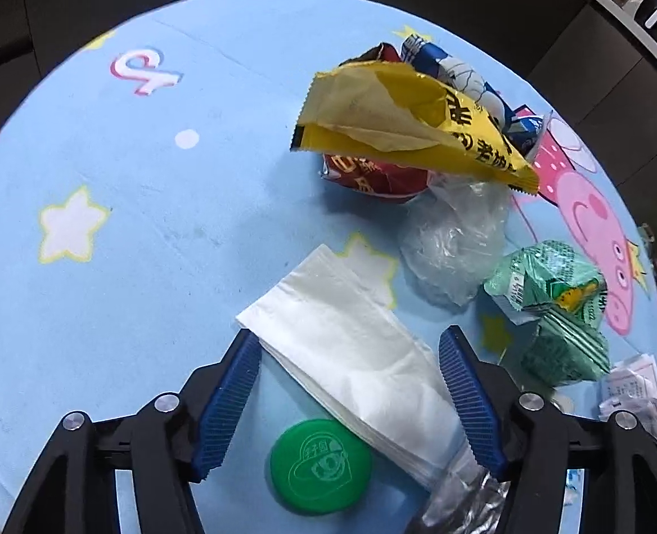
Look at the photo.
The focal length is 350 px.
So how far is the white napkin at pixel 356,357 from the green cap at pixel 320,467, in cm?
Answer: 4.5 cm
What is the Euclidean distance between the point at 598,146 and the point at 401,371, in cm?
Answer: 142.5 cm
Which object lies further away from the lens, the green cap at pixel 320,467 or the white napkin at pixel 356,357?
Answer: The white napkin
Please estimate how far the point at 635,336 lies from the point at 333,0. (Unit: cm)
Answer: 41.7 cm
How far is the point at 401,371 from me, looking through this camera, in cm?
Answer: 13.0 cm
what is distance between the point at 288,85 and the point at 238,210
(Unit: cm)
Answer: 10.0 cm
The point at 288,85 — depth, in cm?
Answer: 19.6 cm
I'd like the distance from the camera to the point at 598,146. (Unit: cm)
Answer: 98.6 cm
